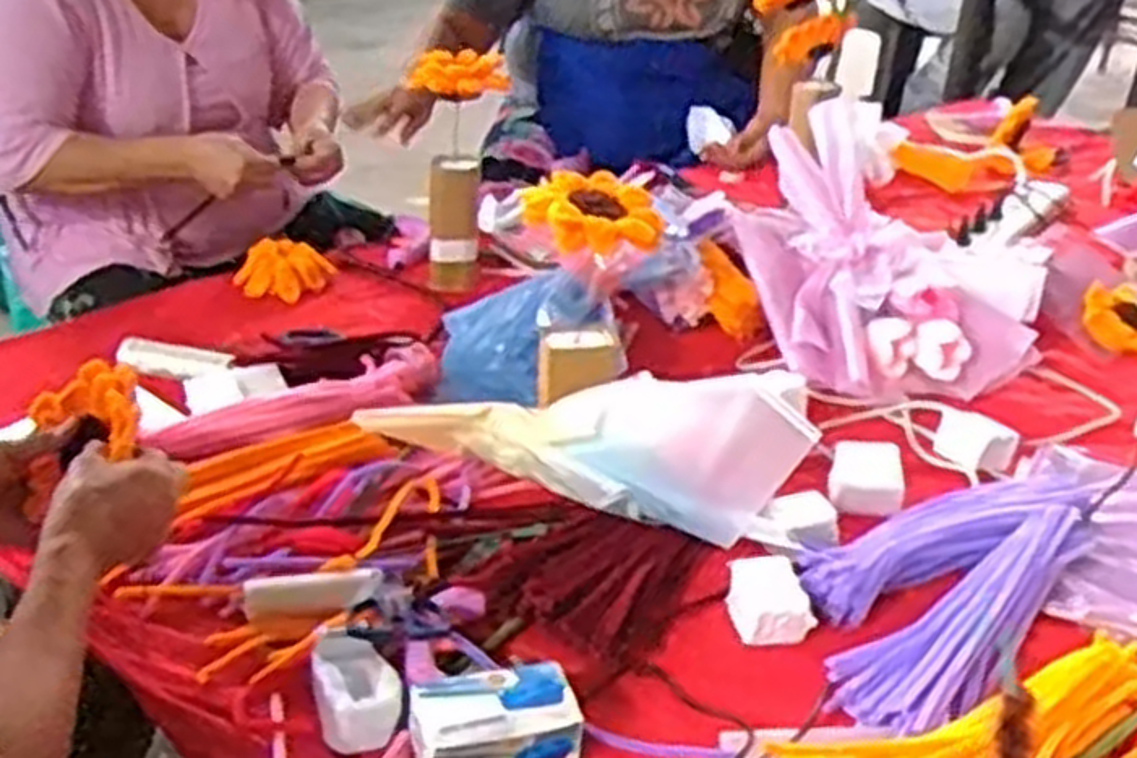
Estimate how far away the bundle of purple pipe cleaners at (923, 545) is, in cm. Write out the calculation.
Edge pixels: (826, 663), (1091, 537)
Actual size: about 23.0 cm
Apparent size = sqrt((1091 - 826)^2 + (663 - 537)^2) = 293 px
Focal length: about 1230 px
Distance from the camera = focal length * actual size / apparent size = 1230 * 23.0 / 293 = 96.6 cm
